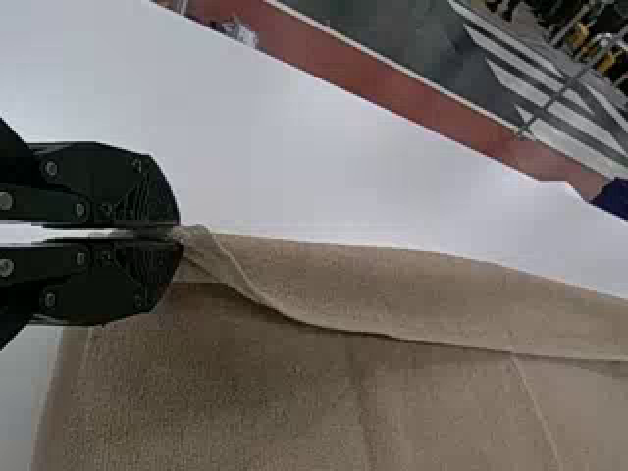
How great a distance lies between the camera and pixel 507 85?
4484mm

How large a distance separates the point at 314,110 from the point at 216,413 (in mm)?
393

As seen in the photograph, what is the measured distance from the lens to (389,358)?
0.36m

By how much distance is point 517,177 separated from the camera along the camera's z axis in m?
0.73

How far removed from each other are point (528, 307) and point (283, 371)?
0.30m

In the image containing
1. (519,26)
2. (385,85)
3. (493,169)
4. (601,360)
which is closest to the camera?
(601,360)

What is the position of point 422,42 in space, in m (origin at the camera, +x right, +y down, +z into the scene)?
(1.032, -1.829, 3.972)

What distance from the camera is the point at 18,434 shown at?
214mm

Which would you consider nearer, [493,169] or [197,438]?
[197,438]

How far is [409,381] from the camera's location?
1.164 ft

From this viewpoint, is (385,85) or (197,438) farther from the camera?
(385,85)

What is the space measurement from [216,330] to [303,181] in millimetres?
204

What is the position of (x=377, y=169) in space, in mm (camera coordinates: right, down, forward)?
(81, -83, 535)

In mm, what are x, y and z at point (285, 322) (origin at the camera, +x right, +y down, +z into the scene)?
(-22, 67, 327)

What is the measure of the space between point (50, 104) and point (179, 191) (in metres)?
0.12

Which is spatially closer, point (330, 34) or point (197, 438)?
point (197, 438)

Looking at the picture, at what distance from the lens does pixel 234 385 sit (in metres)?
0.28

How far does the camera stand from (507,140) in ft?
11.16

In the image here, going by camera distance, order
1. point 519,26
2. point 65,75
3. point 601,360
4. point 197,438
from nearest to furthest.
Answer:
point 197,438, point 65,75, point 601,360, point 519,26

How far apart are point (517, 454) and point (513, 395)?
0.181ft

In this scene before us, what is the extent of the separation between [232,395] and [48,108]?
274 millimetres

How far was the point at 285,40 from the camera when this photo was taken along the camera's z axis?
257.3cm

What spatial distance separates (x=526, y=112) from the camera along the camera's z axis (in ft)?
13.77
